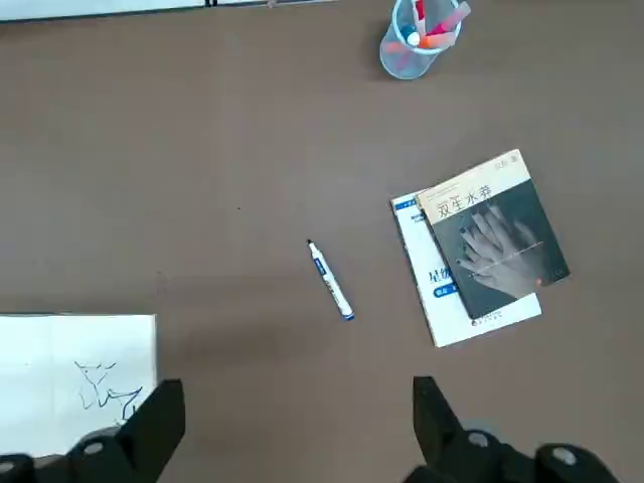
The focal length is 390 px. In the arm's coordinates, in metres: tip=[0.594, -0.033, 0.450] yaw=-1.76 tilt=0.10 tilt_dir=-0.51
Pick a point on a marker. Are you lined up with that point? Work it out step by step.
Marker: at (323, 267)
Going straight down, the gripper lands at: (309, 273)
Error right in the picture ~ 0.021 m
Error up in the picture ~ 0.010 m
Picture right, in the arm's axes = (cos(yaw), sin(yaw)) = (cos(-1.76), sin(-1.76)) = (-0.188, -0.982)
Picture up, in the arm's axes = (-sin(yaw), cos(yaw)) = (0.982, -0.188)
Move = error right * picture right + error up * picture up = 0.021 * (-0.188, -0.982) + 0.010 * (0.982, -0.188) = (0.006, -0.023) m
Target = tip + move = (0.594, -0.033) + (0.006, -0.023) = (0.600, -0.056) m
Distance to move = sqrt(0.006**2 + (-0.023)**2) = 0.024 m
Lined up (within 0.02 m)? 0.024 >= 0.02, so no
